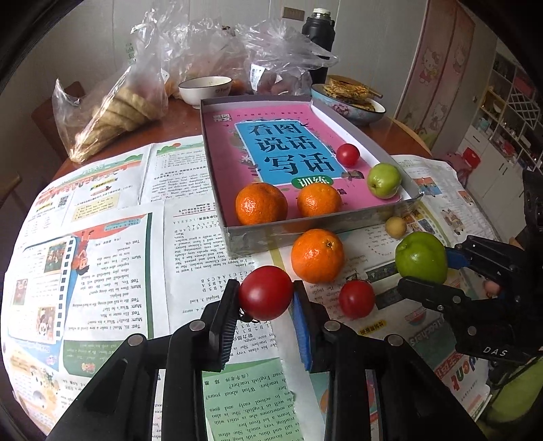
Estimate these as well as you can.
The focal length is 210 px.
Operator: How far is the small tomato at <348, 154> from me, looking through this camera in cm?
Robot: 23.7 cm
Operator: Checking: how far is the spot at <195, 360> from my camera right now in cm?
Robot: 6.2 cm
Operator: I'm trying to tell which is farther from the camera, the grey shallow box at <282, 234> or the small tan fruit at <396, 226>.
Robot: the small tan fruit
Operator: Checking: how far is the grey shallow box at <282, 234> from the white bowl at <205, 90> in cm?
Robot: 33.8 cm
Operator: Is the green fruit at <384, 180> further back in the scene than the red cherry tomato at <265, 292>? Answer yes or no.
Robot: yes
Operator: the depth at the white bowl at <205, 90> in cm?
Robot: 31.9 cm
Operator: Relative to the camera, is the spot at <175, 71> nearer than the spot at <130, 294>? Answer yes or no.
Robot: no
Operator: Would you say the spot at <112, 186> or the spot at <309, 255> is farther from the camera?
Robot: the spot at <112, 186>
